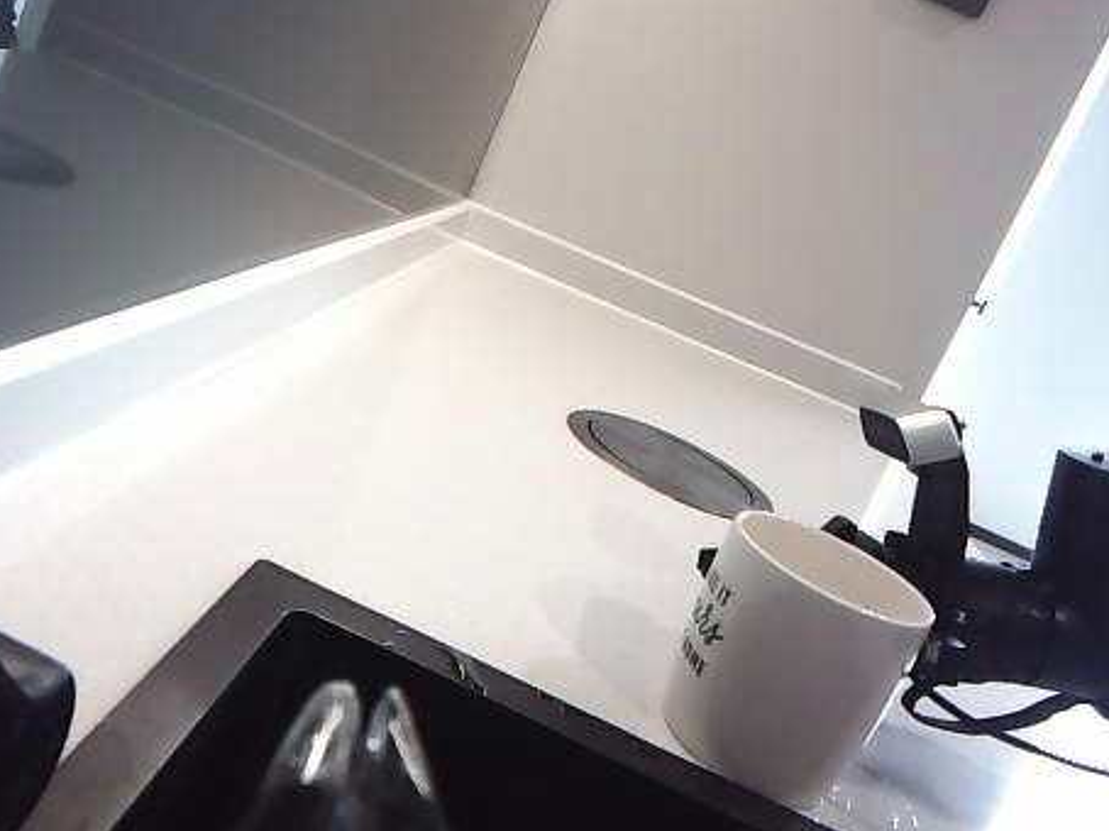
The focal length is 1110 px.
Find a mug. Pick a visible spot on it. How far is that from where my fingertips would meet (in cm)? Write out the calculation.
Where the fingertips would meet: at (361, 736), depth ≈ 9.5 cm
Mug: at (804, 631), depth ≈ 43.5 cm
Ahead = object depth - fingertip depth = 43.5 - 9.5 = 34.0 cm
Right of the fingertips ≈ 14.0 cm
Down from the fingertips ≈ 9.5 cm
Straight-line distance = √(ahead² + right² + down²) = √(34.0² + 14.0² + 9.5²) = 38.0 cm
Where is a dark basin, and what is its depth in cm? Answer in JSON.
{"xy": [543, 788], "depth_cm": 43.5}
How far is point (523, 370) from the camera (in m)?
0.944
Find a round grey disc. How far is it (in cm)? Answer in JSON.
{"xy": [663, 460], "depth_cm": 83.4}
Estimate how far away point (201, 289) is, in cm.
62.9
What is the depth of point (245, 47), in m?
0.594
